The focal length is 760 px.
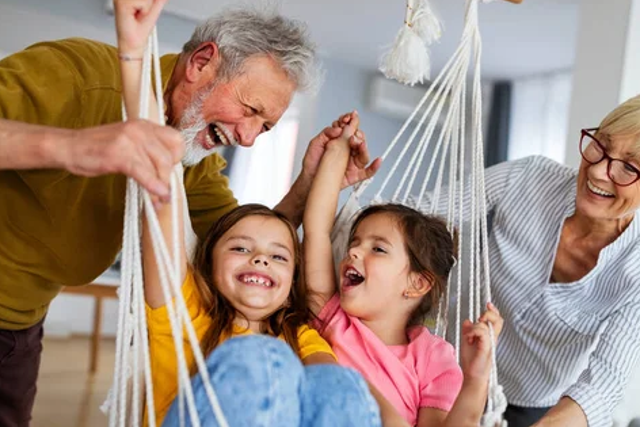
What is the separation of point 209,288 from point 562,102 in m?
4.77

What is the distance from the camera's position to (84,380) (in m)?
4.13

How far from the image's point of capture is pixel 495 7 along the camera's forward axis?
4.56 m

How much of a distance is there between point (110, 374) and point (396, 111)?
3.31 meters

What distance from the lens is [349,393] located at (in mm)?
1067

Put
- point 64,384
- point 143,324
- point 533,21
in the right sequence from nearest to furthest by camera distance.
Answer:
point 143,324
point 64,384
point 533,21

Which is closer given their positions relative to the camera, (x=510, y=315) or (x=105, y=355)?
(x=510, y=315)

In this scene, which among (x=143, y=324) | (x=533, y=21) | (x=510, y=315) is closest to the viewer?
(x=143, y=324)

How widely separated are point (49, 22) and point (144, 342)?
15.1 ft

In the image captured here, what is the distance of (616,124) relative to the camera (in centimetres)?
158

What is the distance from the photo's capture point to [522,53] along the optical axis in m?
5.46

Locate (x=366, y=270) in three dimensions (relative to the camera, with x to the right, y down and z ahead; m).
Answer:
(0.10, 0.12, 1.55)

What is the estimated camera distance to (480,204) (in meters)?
1.57

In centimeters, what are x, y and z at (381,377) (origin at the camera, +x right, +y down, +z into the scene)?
(12, 31, 144)

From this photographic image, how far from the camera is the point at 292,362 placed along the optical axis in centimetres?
108

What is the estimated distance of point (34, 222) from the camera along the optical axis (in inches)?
55.7

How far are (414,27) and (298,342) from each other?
2.44ft

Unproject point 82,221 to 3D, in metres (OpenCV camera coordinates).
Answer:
(-0.45, 0.02, 1.44)

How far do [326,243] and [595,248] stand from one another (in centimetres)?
61

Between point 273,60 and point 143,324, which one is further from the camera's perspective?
point 273,60

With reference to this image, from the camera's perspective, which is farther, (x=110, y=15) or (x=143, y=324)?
(x=110, y=15)

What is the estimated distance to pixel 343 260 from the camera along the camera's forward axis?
1574 millimetres

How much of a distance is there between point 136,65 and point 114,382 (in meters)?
0.48
